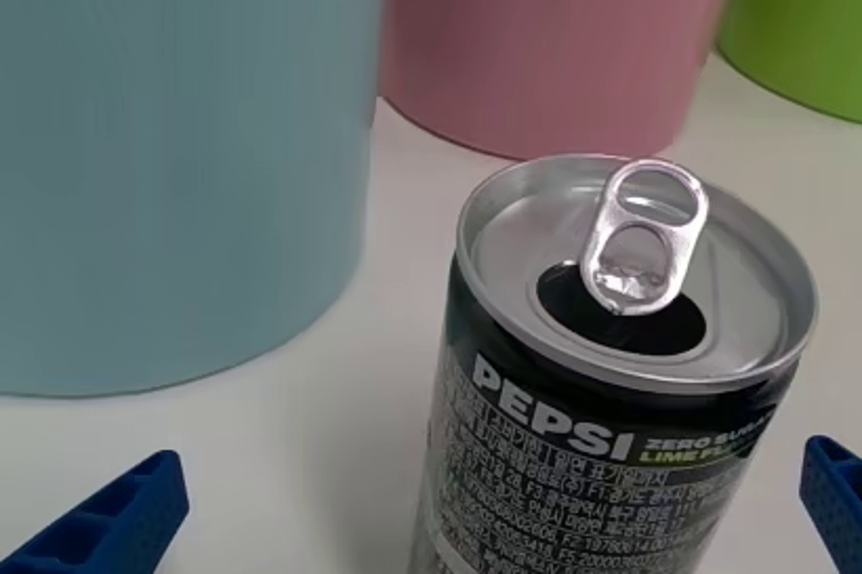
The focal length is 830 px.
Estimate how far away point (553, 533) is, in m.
0.118
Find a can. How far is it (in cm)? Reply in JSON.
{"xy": [600, 373], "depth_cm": 10.1}
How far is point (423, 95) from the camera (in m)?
0.342
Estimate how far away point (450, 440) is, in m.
0.125
